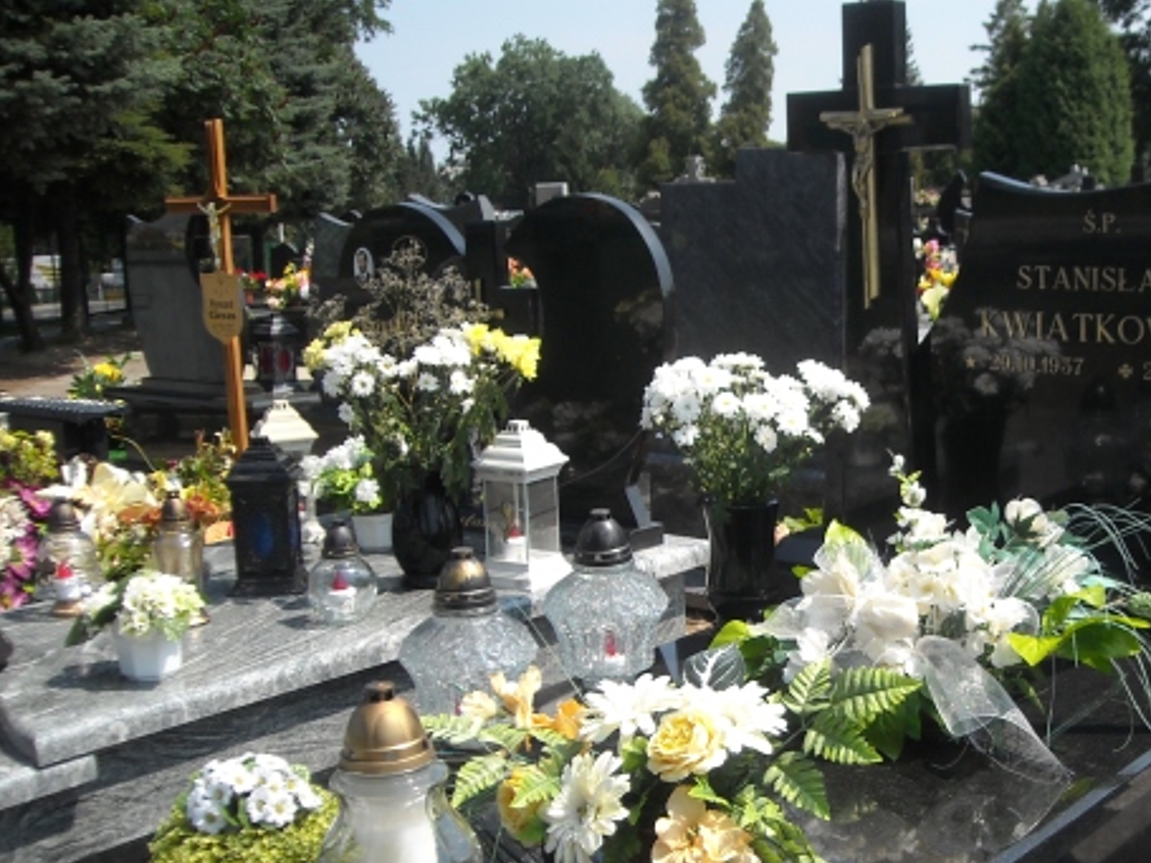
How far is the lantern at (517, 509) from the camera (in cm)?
336.9
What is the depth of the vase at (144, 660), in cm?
270.7
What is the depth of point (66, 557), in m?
3.107
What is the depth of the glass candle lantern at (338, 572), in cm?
310.5
